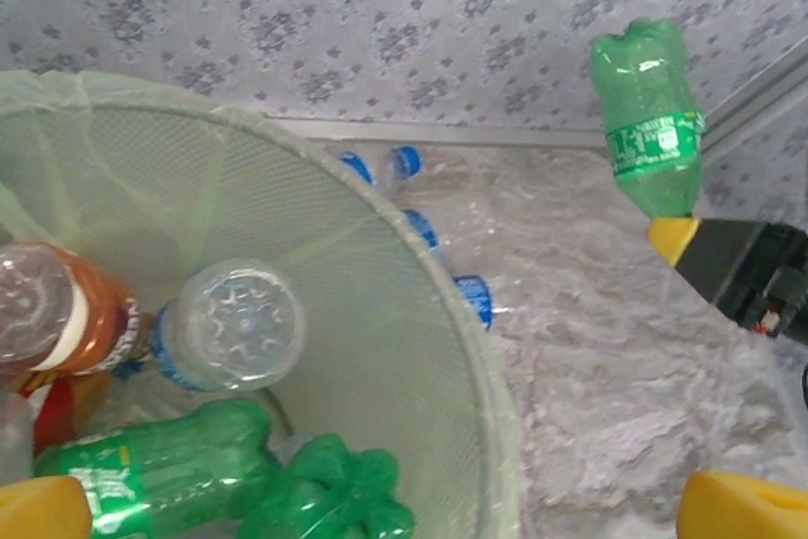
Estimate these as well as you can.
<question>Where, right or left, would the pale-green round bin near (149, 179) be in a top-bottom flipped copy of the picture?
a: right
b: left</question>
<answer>b</answer>
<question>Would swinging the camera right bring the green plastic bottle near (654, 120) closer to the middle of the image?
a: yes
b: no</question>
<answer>a</answer>
